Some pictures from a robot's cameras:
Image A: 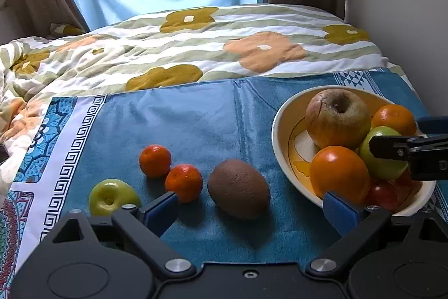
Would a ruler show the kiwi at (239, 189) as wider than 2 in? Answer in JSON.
{"value": true}
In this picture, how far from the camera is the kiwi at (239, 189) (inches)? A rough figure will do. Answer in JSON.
{"value_in": 9}
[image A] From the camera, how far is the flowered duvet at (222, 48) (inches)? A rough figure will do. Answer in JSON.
{"value_in": 34}
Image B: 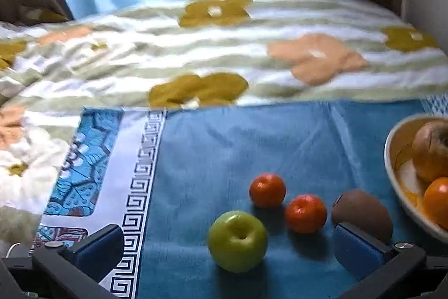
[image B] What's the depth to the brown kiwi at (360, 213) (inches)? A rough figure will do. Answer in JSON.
{"value_in": 11}
